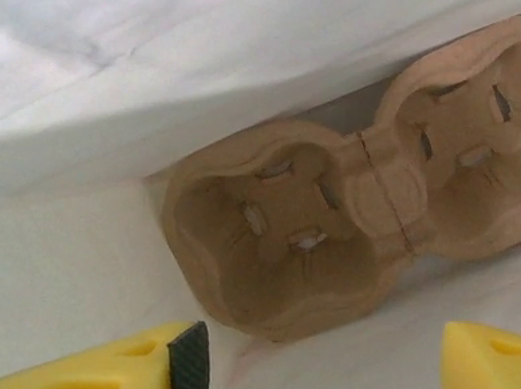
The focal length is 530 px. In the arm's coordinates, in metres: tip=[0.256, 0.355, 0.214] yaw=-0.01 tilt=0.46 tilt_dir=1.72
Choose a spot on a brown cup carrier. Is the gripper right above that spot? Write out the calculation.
Brown cup carrier: pixel (298, 221)
Spot straight below the gripper: (344, 215)
Offset right in the picture ≈ -0.026 m
Offset up in the picture ≈ -0.004 m
Picture right, in the arm's axes = (cos(yaw), sin(yaw)) = (cos(-0.01), sin(-0.01)) = (1.000, -0.010)
Picture up, in the arm's axes = (-sin(yaw), cos(yaw)) = (0.010, 1.000)
Move = offset right * picture right + offset up * picture up = -0.026 * (1.000, -0.010) + (-0.004) * (0.010, 1.000) = (-0.026, -0.004) m
Target = tip + move = (0.256, 0.355) + (-0.026, -0.004) = (0.230, 0.351) m
Distance to move = sqrt((-0.026)^2 + (-0.004)^2) = 0.026 m
Lined up (within 0.02 m)? 0.026 >= 0.02, so no
